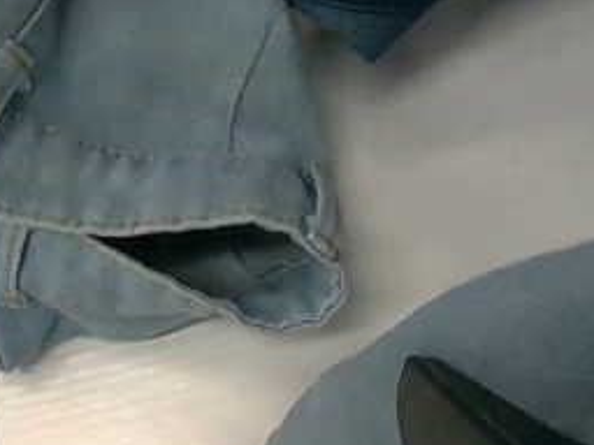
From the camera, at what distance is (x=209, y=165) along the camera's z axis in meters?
0.309

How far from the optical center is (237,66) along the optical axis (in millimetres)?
335

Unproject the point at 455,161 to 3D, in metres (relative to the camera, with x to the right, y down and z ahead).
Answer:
(0.064, -0.025, 0.380)

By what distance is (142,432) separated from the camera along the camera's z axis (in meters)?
0.352

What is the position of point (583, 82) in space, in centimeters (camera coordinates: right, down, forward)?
(11.6, -5.7, 38.9)

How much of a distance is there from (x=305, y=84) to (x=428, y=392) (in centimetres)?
22.5

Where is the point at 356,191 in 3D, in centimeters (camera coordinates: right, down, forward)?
(2.3, -1.2, 37.7)

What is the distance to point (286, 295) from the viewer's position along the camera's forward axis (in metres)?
0.313

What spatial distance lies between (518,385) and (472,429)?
0.026m

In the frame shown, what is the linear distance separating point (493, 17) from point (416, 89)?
0.150 feet

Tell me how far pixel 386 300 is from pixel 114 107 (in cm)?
13.1

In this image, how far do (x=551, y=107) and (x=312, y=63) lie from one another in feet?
0.326

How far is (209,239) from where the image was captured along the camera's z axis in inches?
12.42

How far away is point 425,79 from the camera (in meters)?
0.390

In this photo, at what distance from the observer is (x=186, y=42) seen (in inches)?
12.99

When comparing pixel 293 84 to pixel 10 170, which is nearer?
pixel 10 170

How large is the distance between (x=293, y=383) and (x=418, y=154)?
10.7 cm

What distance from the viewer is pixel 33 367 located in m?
0.359

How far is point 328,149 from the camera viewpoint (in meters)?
0.382
